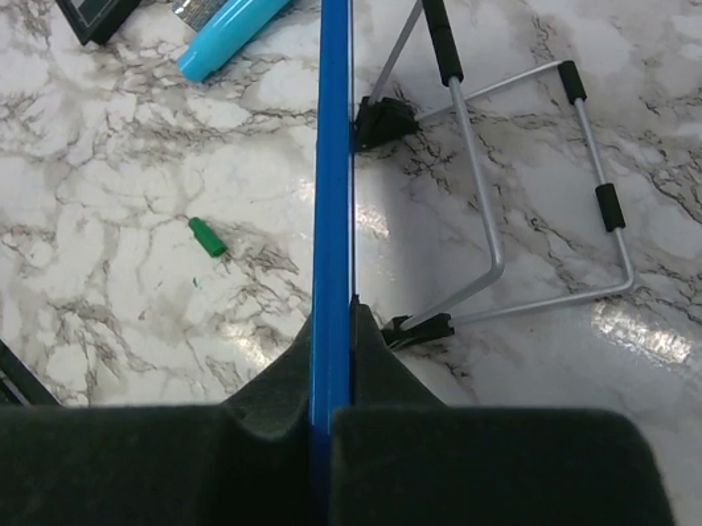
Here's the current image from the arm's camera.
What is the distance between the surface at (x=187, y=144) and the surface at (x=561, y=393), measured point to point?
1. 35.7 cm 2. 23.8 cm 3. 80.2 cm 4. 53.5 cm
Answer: 1
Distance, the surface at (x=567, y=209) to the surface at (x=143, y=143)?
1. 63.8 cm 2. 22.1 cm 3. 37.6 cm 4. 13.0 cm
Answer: 3
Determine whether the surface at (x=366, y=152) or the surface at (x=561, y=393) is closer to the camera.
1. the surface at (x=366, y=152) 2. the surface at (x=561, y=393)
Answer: 2
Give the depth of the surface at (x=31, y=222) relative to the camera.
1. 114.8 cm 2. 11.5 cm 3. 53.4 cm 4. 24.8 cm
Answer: 3
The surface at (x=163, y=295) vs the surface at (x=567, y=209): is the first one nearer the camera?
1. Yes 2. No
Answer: 2
